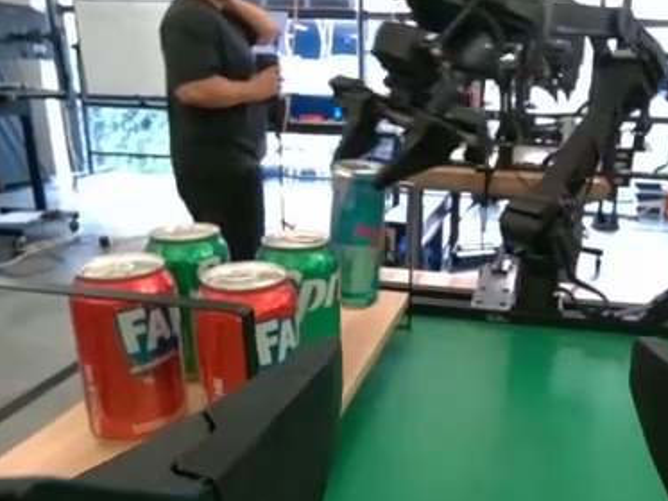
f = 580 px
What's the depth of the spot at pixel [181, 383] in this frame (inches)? 17.5
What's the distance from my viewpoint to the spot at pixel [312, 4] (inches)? 155.6
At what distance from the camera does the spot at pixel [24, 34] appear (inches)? 150.8
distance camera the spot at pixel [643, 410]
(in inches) 3.6
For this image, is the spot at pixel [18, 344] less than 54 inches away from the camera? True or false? false
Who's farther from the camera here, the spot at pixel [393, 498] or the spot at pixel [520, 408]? spot at pixel [520, 408]
